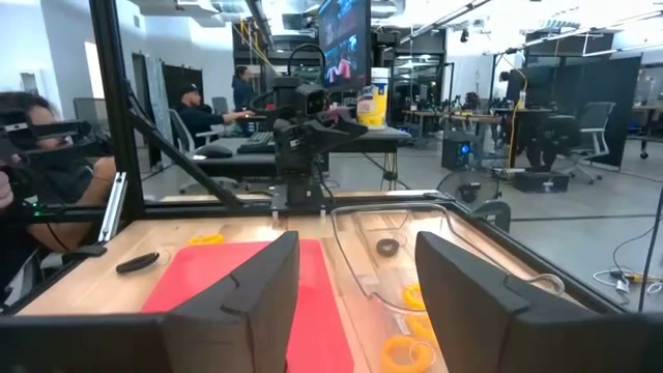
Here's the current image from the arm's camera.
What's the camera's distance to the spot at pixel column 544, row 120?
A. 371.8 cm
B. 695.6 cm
A. 371.8 cm
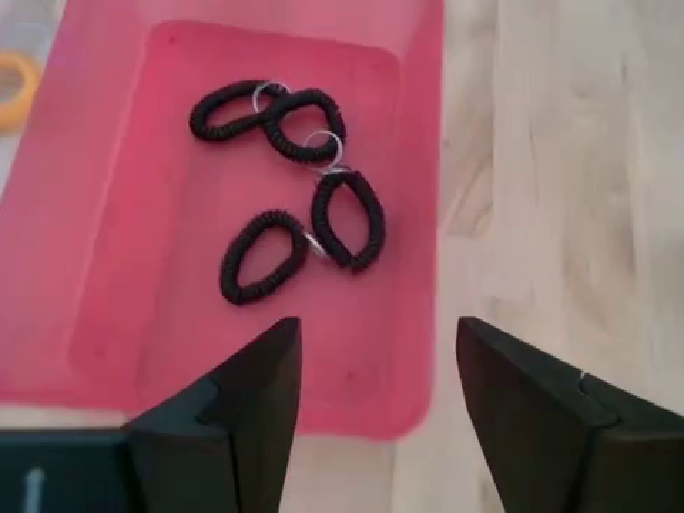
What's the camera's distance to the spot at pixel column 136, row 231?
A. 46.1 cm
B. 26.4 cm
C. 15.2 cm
B. 26.4 cm
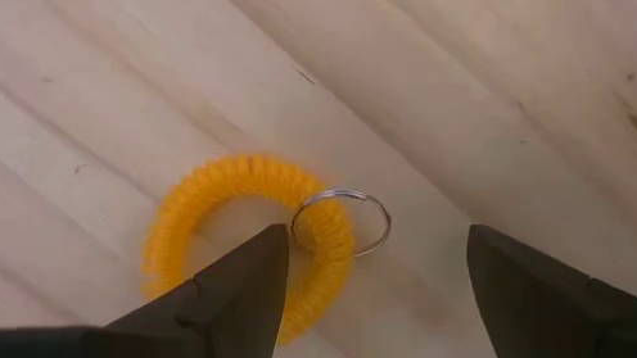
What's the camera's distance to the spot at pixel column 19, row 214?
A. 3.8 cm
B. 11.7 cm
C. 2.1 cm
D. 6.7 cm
B. 11.7 cm
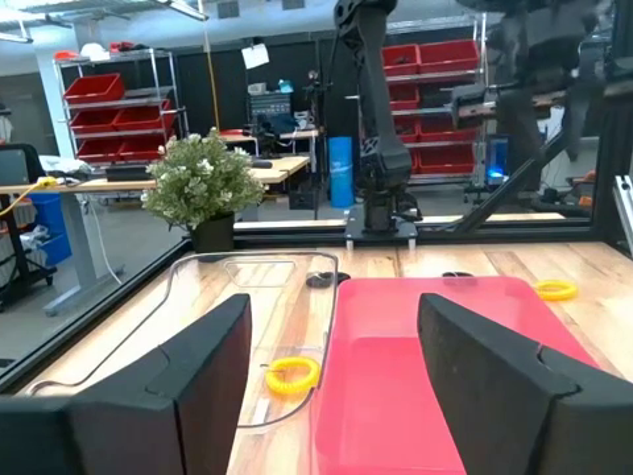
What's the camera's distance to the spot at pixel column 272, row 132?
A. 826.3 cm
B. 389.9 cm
B. 389.9 cm
